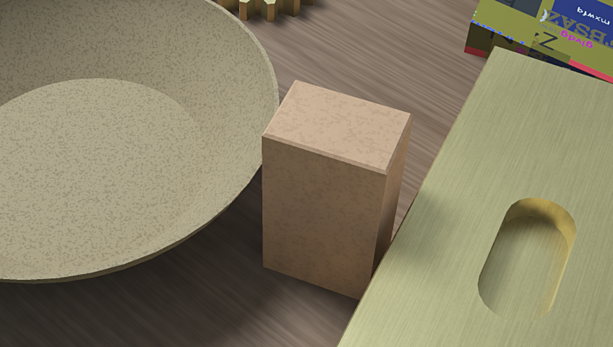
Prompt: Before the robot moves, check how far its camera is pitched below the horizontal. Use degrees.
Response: ~49 deg

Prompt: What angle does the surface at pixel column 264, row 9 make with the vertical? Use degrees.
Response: ~0 deg

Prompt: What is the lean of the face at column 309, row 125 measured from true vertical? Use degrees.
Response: ~90 deg

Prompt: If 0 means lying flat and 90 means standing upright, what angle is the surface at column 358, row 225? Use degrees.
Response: ~90 deg

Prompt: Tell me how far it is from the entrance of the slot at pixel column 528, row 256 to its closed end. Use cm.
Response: ~0.9 centimetres

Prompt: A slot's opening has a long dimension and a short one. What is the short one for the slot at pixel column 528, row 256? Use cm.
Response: ~2.1 centimetres

